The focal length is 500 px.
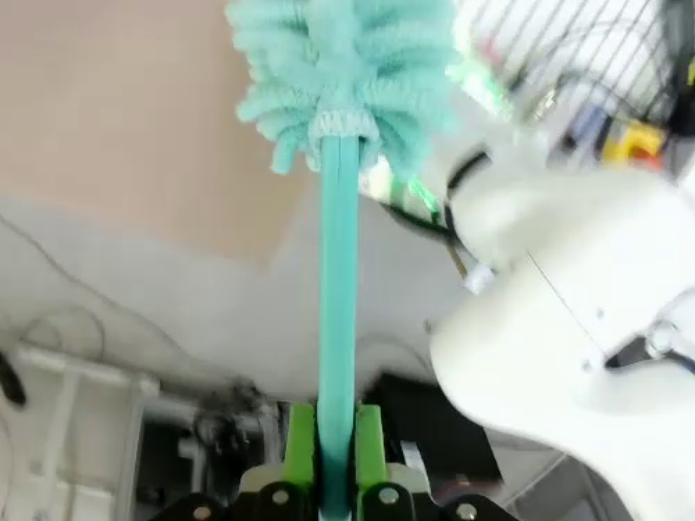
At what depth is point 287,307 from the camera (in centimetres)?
174.4

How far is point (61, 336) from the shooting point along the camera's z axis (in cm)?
167.8

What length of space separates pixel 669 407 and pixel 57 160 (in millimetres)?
586

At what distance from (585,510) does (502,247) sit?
3235mm

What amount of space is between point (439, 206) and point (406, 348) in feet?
4.72

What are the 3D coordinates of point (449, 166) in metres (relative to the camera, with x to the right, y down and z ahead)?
(0.105, -0.098, 0.509)

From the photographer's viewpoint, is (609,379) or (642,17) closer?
(609,379)

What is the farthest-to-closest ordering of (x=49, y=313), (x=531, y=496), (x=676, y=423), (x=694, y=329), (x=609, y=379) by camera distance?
(x=531, y=496), (x=49, y=313), (x=694, y=329), (x=609, y=379), (x=676, y=423)

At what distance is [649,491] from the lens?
302 mm

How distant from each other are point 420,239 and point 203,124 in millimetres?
1239

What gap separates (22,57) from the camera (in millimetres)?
381

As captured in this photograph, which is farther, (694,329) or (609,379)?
(694,329)

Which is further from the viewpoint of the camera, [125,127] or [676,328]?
[676,328]

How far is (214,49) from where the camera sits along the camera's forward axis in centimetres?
42.1

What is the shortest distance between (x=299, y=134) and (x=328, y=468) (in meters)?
0.09

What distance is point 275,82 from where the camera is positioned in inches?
4.98

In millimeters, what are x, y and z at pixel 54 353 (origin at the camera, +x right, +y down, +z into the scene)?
(-1136, 348, 1709)

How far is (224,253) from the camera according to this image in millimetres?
554

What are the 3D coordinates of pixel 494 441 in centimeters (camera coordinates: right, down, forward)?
(80.5, 97.0, 254.3)

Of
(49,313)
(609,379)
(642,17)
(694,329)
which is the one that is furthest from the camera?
(49,313)

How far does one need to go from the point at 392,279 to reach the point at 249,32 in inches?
63.58

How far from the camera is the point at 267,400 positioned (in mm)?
2017

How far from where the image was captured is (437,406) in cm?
201.0
